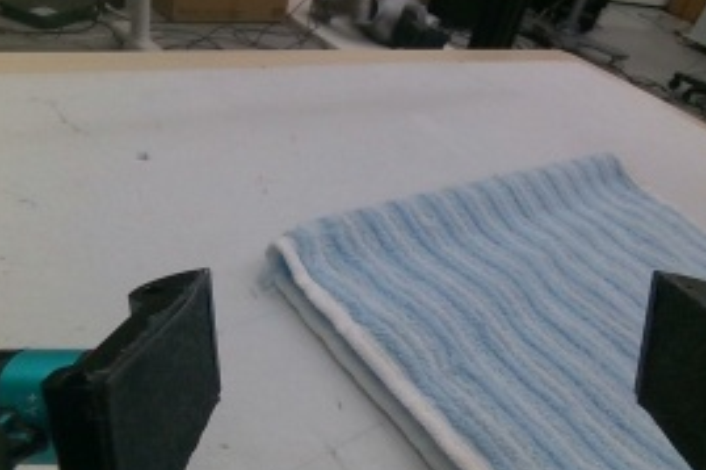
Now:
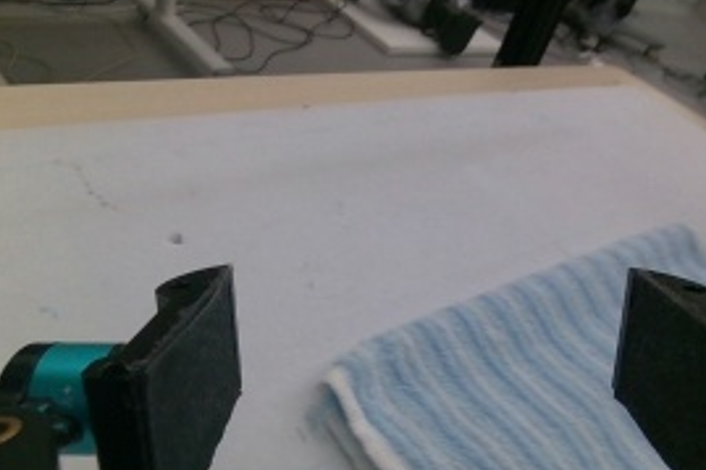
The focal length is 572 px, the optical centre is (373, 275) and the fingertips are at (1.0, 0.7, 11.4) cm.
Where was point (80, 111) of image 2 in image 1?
[55, 67]
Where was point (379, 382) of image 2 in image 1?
[322, 251]
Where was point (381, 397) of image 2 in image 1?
[324, 263]
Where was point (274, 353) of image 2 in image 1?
[229, 233]
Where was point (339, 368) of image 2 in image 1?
[287, 238]
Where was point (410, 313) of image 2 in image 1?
[352, 205]
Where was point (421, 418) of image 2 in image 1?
[358, 278]
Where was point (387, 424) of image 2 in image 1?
[328, 281]
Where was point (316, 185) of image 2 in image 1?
[271, 123]
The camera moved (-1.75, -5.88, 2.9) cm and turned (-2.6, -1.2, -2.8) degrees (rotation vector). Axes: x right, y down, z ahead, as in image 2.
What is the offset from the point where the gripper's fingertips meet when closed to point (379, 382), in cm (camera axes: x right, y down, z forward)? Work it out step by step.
In image 1: (322, 251)
Lens distortion: small
With the camera's turn undone = (322, 251) rotated by (2.6, 1.2, 2.8) degrees = (336, 223)
Disparity in y = 223 − 382 = -159 px
Pixels from centre = 223 − 275 = -52 px
Depth = (focal length × move down − pixels from centre × move ahead) ÷ disparity = (572 × (-5.88) − (-52) × 2.9) ÷ (-159) = (-3363.36 − (-150.8)) ÷ (-159) = -3212.56 ÷ (-159) = 20.2 cm
Right of the camera = (x − centre x) × depth ÷ focal length = (379 − 373) × 20.2 ÷ 572 = 0.2 cm
Down from the camera = (y − centre y) × depth ÷ focal length = (382 − 275) × 20.2 ÷ 572 = 3.8 cm
From the fingertips = (right, down, depth) − fingertips = (0.2, 3.8, 20.2) − (1.0, 0.7, 11.4) = (-0.8, 3.1, 8.8) cm
Between the fingers? no
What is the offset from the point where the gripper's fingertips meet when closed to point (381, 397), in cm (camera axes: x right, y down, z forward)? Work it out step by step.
In image 1: (324, 263)
Lens distortion: small
With the camera's turn undone = (324, 263) rotated by (2.6, 1.2, 2.8) degrees = (337, 235)
Disparity in y = 235 − 397 = -162 px
Pixels from centre = 235 − 275 = -40 px
Depth = (focal length × move down − pixels from centre × move ahead) ÷ disparity = (572 × (-5.88) − (-40) × 2.9) ÷ (-162) = (-3363.36 − (-116)) ÷ (-162) = -3247.36 ÷ (-162) = 20.0 cm
Right of the camera = (x − centre x) × depth ÷ focal length = (381 − 373) × 20.0 ÷ 572 = 0.3 cm
Down from the camera = (y − centre y) × depth ÷ focal length = (397 − 275) × 20.0 ÷ 572 = 4.3 cm
From the fingertips = (right, down, depth) − fingertips = (0.3, 4.3, 20.0) − (1.0, 0.7, 11.4) = (-0.7, 3.6, 8.6) cm
Between the fingers? no
